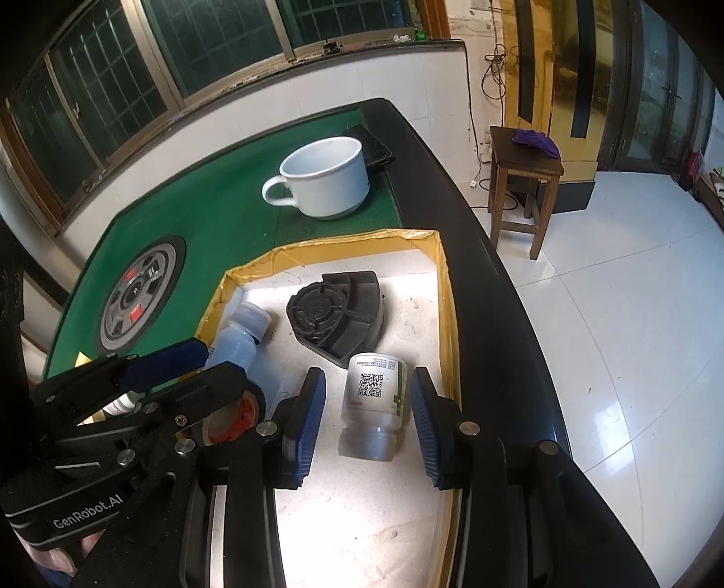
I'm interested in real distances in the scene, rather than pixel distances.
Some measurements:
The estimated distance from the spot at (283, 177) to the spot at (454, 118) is 131 cm.
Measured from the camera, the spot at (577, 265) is 101 cm away.
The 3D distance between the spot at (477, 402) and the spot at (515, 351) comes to 5 cm.
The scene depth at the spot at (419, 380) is 11 cm.
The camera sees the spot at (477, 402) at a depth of 16 cm.
